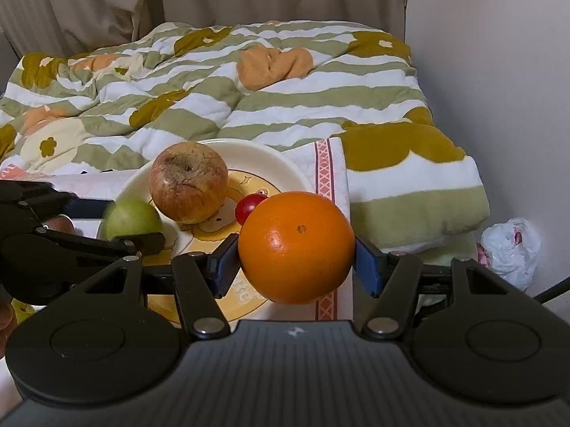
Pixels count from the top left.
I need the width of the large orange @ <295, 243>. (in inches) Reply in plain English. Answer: The real-world width of the large orange @ <295, 243> is close to 2.0 inches.
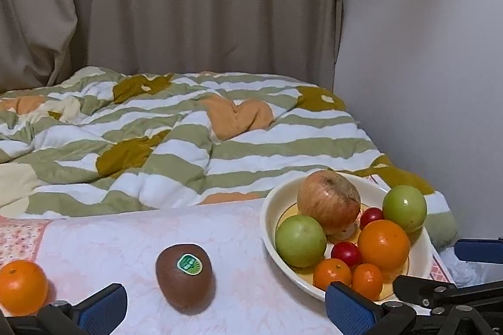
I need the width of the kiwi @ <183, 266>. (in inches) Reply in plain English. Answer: The real-world width of the kiwi @ <183, 266> is close to 2.0 inches.
